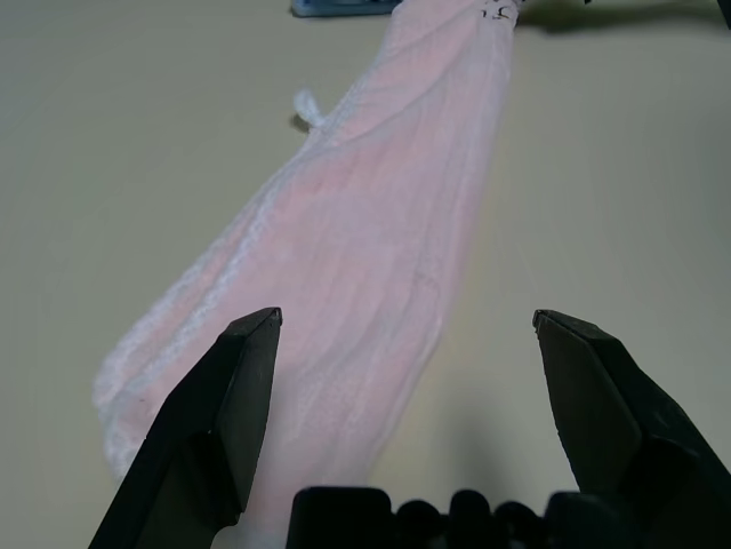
At what distance from the camera does the surface at (x=506, y=453) appear?
0.167 m
How far is the surface at (x=254, y=263) from where the picture was taken?
0.228 m
Figure out whether the surface at (x=607, y=321) or the surface at (x=545, y=146) is nearer the camera.
The surface at (x=607, y=321)
Camera-wise, the surface at (x=45, y=347) or the surface at (x=256, y=105), which is closer?
The surface at (x=45, y=347)
What is the distance between the camera and the surface at (x=504, y=373)?
0.188 m
Measure the straight-line distance from the surface at (x=545, y=146) to the surface at (x=254, y=263).
0.196 m
Measure how far the surface at (x=607, y=321) and the surface at (x=506, y=453) are from each other.
0.079 m
I need the actual distance from the surface at (x=45, y=347) to the surface at (x=504, y=373), not the on-screen one.
0.213 m
